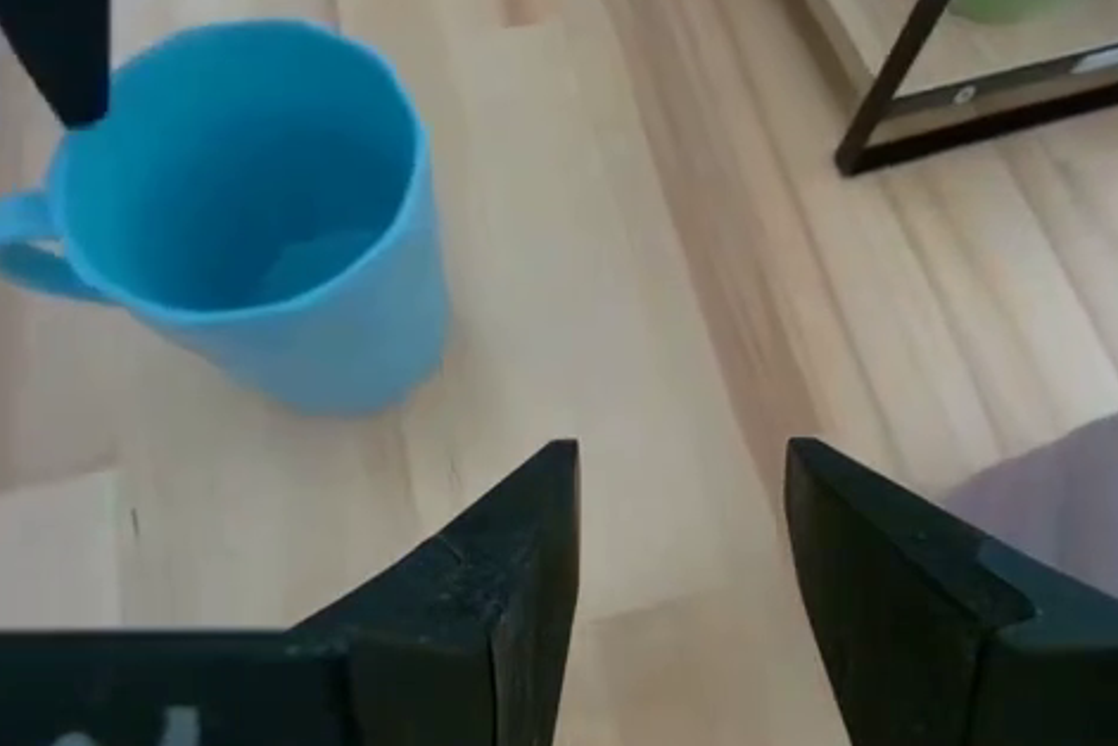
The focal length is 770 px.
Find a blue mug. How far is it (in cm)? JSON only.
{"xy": [231, 207], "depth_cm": 24.0}
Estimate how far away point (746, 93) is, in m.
0.328
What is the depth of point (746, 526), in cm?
25.5
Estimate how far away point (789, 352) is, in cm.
28.1
